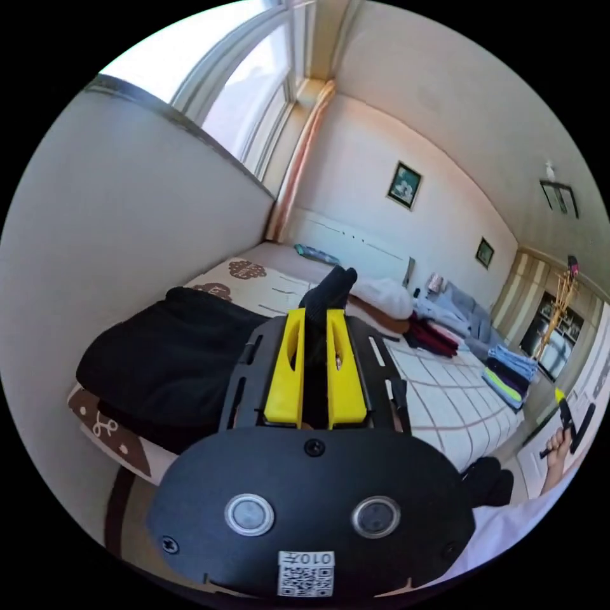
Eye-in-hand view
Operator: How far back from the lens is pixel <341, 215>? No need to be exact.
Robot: Close to 262 centimetres.
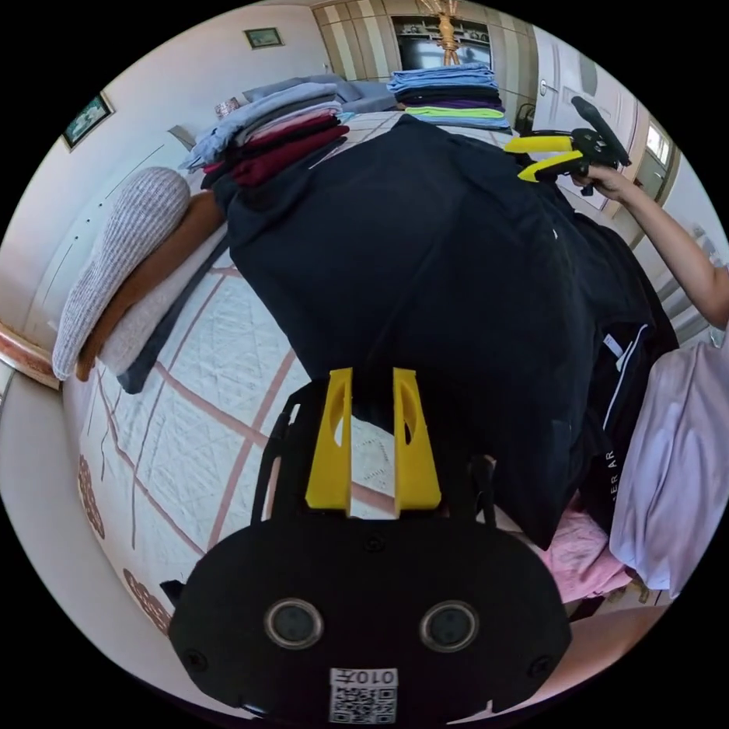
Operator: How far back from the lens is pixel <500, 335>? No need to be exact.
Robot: Close to 22 centimetres.
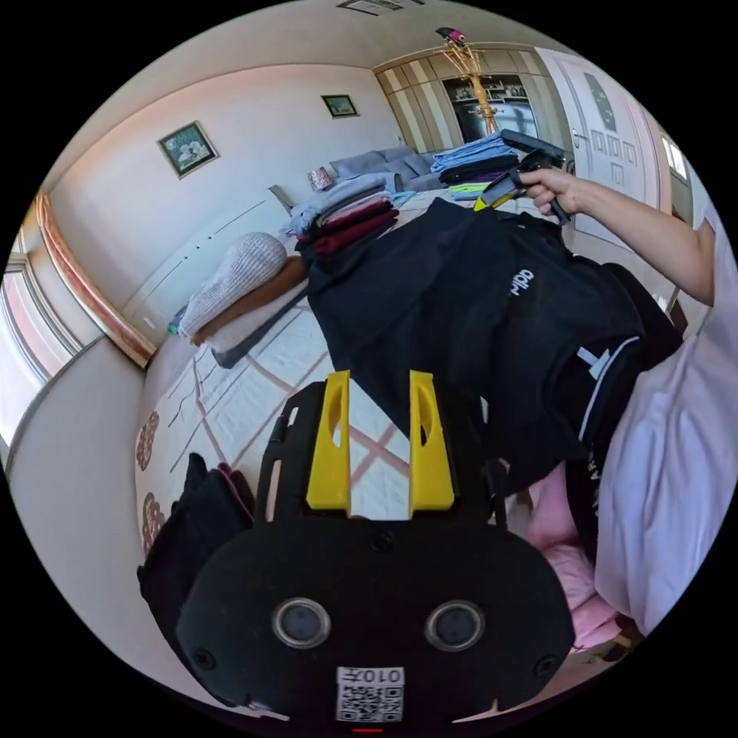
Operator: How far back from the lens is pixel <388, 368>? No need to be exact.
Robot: Close to 37 centimetres.
